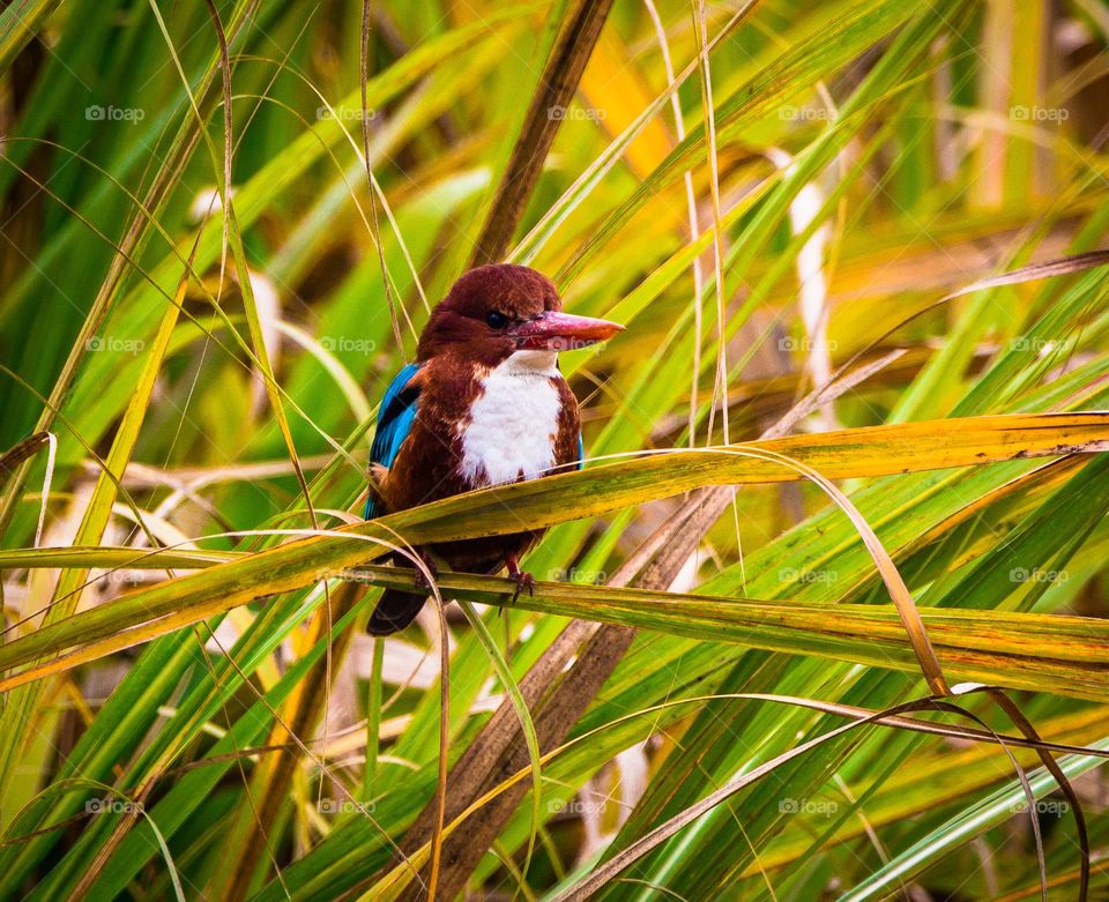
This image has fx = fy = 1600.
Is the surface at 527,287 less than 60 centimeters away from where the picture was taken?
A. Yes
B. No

B.

